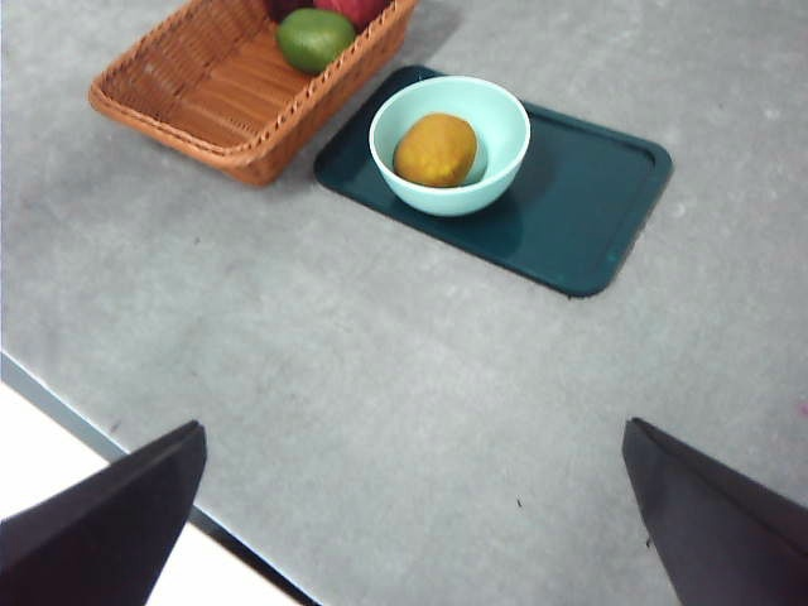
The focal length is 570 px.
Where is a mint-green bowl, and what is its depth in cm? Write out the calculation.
Pixel: (499, 120)
Edge pixels: (369, 146), (528, 146)
Apparent span = 528 - 369 = 159 px
Real span ~ 11.6 cm
Depth = focal length * real span / apparent span = 570 * 11.6 / 159 = 41.6 cm
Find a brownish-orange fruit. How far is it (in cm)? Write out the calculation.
Pixel: (436, 150)
Edge pixels: (401, 141), (473, 159)
Apparent span = sqrt((473 - 401)**2 + (159 - 141)**2) = 74 px
Real span ~ 5.8 cm
Depth = focal length * real span / apparent span = 570 * 5.8 / 74 = 44.7 cm
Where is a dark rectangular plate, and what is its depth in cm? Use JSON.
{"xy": [581, 203], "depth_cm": 45.0}
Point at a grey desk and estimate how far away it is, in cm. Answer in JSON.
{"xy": [380, 380], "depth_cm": 39.1}
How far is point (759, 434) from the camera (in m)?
0.350
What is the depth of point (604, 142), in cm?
48.0
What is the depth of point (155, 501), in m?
0.103
